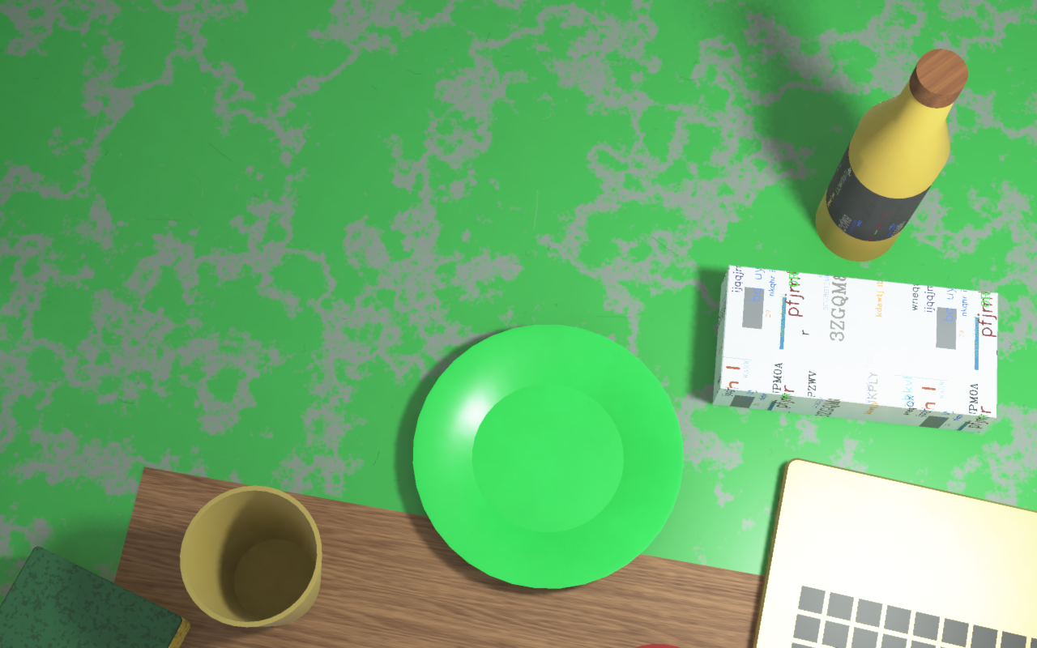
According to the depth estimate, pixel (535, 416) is 104.4 centimeters from the camera.
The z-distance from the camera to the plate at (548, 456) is 103.5 centimeters.
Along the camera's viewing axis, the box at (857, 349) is 102.0 centimeters out.
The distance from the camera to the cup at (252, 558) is 101.3 centimeters.
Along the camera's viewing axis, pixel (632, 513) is 101.6 centimeters out.
